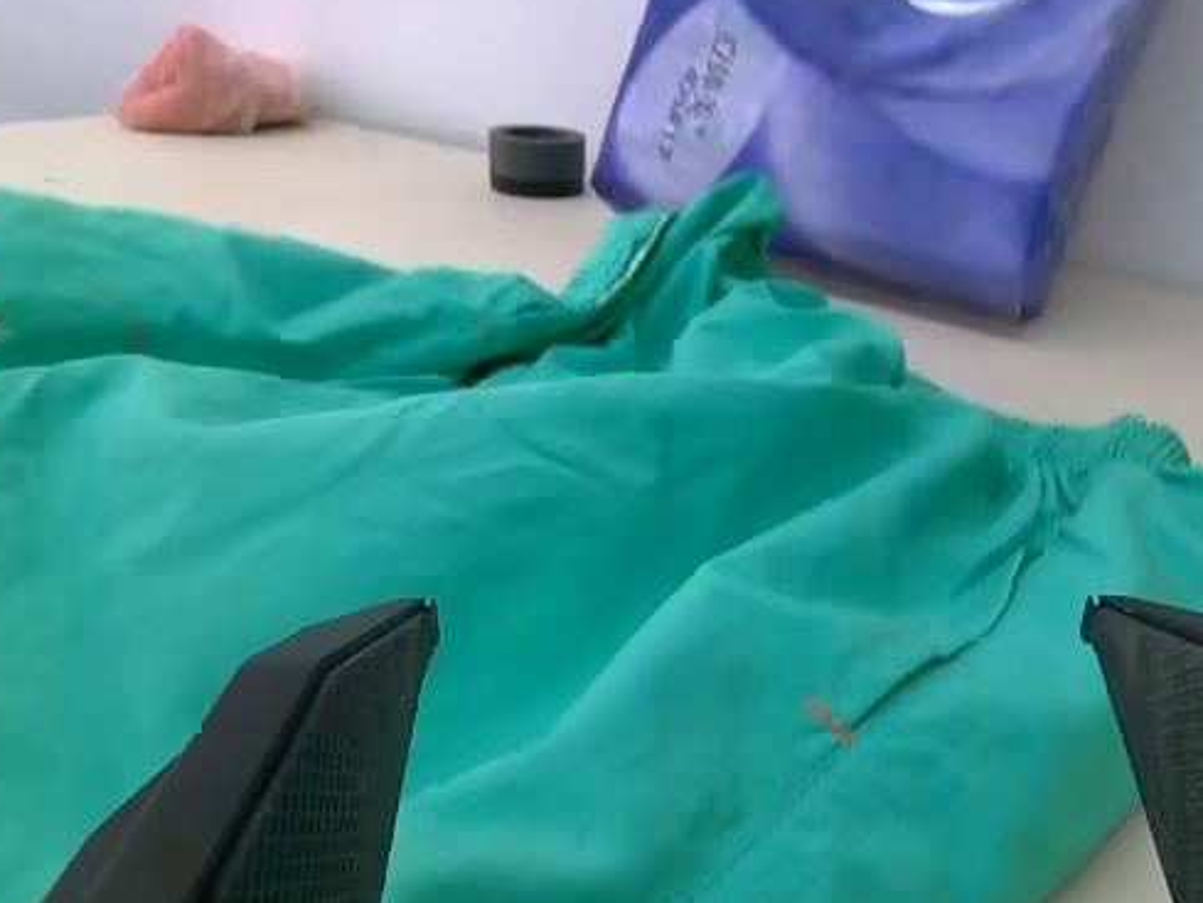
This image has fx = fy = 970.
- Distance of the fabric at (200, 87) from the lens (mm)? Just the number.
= 665
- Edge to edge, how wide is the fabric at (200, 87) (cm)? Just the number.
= 6.6
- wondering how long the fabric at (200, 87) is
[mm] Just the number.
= 116
